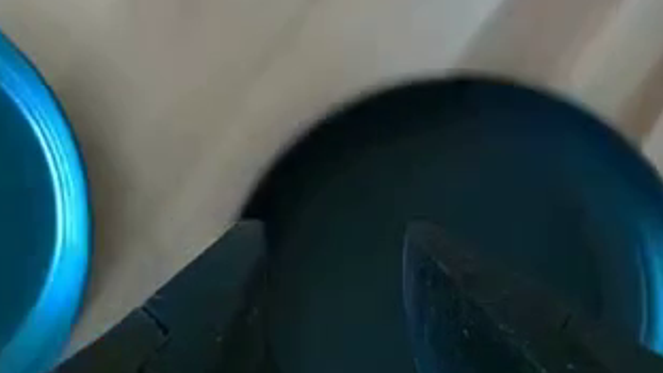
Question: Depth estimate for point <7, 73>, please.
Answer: It's roughly 27.0 centimeters from the lens.

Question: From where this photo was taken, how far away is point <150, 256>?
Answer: Roughly 30.2 centimeters from the viewpoint.

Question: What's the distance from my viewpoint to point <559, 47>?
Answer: 30.9 centimeters from the camera.

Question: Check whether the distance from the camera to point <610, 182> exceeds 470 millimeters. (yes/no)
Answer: no

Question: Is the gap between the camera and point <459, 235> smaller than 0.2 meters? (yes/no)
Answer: no

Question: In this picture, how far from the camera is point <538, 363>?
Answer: Approximately 6.7 centimeters.

